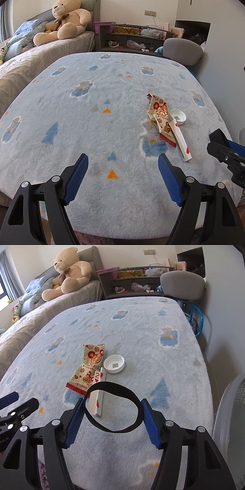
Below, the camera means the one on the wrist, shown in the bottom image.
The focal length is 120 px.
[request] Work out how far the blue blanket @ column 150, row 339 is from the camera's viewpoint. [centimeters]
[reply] 25.9 cm
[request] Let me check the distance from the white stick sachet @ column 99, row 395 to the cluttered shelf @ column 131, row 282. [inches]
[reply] 59.7 in
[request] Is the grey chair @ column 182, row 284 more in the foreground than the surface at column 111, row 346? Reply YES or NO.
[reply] NO
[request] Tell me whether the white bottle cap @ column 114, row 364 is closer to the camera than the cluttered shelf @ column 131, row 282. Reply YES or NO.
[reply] YES
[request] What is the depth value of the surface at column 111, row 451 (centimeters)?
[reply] 12.4 cm
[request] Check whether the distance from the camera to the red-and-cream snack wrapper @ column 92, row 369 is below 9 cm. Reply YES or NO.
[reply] NO
